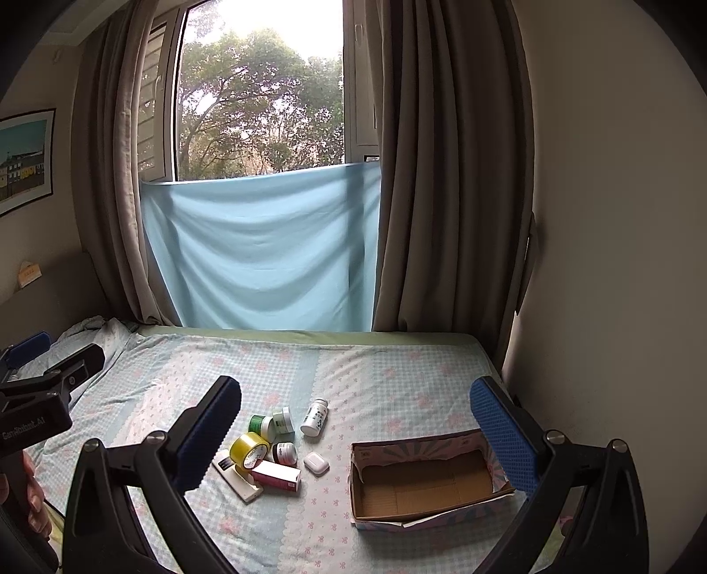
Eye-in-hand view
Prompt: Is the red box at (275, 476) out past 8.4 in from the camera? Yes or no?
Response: Yes

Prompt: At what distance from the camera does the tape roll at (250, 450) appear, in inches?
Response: About 19.9 in

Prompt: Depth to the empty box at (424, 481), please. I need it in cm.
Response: About 49.9 cm

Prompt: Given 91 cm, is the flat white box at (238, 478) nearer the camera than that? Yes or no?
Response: Yes

